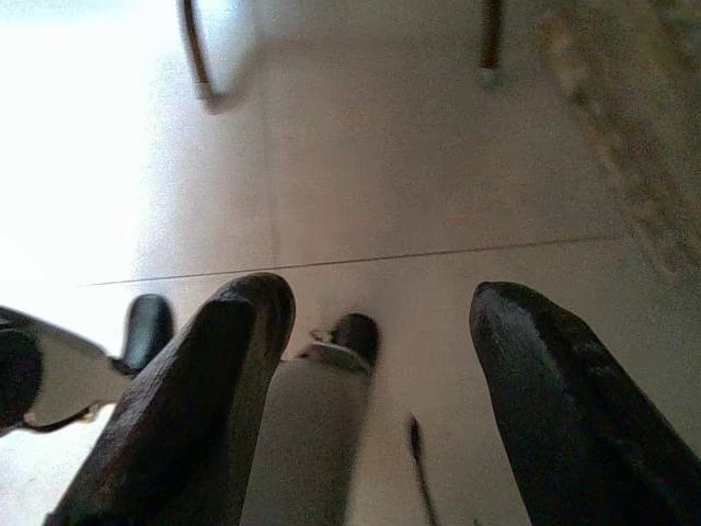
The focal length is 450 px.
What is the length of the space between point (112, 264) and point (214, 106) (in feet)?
0.942

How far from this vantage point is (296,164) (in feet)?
2.177

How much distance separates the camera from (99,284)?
2.199ft

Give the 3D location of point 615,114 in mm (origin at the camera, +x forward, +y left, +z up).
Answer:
(627, -382, 209)

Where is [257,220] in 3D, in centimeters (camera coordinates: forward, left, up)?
(66.3, 13.6, 5.9)

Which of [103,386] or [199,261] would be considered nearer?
[103,386]

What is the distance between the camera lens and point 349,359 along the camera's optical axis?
0.254 meters

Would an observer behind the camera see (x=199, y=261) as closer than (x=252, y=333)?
No

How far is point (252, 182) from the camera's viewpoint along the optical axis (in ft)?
2.192

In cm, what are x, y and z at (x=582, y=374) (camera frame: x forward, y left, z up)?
(6.3, -3.4, -1.6)

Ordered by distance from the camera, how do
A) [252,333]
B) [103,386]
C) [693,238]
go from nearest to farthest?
[252,333] < [103,386] < [693,238]

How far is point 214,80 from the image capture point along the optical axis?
26.83 inches

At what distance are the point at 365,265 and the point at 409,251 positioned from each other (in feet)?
0.220

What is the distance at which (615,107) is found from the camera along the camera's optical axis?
2.056ft

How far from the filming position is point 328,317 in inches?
25.48

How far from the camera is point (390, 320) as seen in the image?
0.640 m

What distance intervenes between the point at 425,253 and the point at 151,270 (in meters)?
0.410

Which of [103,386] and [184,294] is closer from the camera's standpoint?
[103,386]

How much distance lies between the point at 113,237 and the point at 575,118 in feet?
2.337

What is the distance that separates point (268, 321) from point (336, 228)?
0.572 meters

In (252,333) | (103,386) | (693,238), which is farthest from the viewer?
(693,238)

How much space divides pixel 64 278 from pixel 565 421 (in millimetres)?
771

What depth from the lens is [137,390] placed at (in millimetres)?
62
